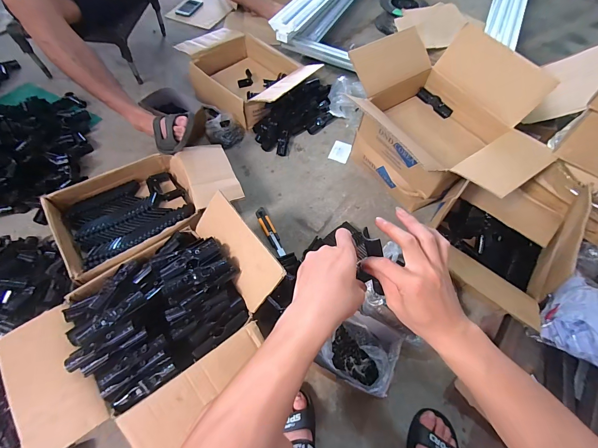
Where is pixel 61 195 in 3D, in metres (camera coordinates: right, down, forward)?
(-0.637, -0.076, 0.819)

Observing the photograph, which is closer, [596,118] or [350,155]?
[596,118]

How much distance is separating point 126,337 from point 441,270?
57.9 cm

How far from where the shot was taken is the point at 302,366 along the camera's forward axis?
29.5 centimetres

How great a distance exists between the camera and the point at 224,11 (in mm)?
1545

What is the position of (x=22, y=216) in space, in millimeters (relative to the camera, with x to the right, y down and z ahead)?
(-820, -24, 905)

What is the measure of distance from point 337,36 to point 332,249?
148.6 cm

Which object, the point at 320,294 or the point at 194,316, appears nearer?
the point at 320,294

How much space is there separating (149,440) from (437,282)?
1.899 feet

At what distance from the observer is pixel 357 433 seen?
689 mm

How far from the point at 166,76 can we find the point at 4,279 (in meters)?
0.940

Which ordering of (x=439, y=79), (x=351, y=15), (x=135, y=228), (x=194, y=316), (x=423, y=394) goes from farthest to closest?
(x=351, y=15)
(x=439, y=79)
(x=135, y=228)
(x=423, y=394)
(x=194, y=316)

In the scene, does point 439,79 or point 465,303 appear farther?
point 439,79

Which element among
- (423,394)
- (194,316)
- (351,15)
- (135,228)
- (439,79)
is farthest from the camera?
(351,15)

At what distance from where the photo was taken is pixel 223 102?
110.4 centimetres

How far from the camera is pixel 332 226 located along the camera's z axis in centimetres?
95.0

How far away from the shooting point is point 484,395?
342mm

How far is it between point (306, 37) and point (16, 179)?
114.2cm

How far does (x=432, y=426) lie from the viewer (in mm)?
665

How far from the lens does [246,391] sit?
0.938 ft

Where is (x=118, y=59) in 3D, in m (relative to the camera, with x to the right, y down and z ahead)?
(-0.771, -0.703, 1.302)

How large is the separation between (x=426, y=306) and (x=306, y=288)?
5.65 inches

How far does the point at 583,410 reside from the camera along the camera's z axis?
69.2 centimetres
